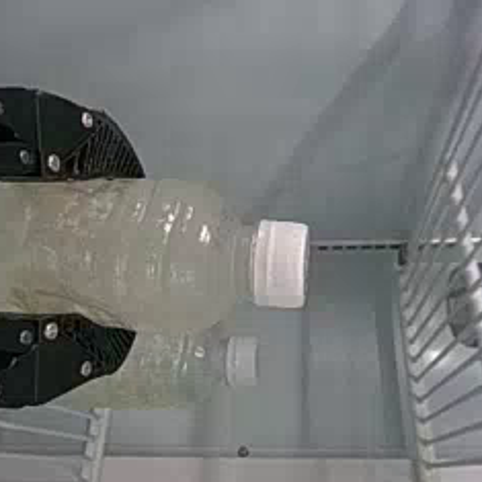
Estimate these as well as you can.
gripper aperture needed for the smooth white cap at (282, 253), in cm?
1.8 centimeters
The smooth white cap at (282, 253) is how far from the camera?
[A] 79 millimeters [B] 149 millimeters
B
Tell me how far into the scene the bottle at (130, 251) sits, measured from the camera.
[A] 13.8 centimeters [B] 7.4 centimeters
A
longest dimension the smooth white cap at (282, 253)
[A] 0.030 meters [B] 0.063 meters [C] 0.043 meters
A
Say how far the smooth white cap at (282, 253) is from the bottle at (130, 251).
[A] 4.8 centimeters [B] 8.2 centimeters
A
